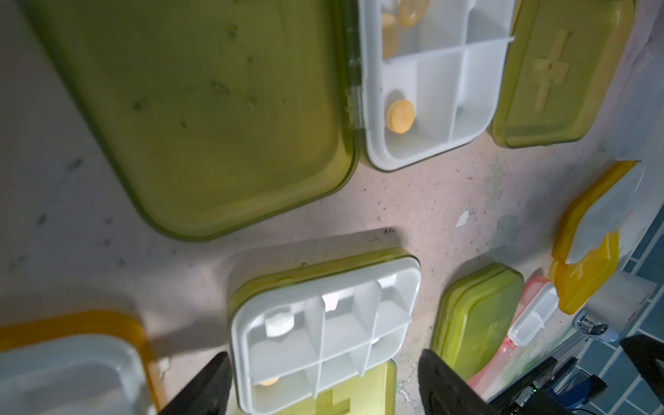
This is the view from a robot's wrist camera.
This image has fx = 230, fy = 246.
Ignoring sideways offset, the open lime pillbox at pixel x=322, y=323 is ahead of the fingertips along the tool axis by 1 cm.
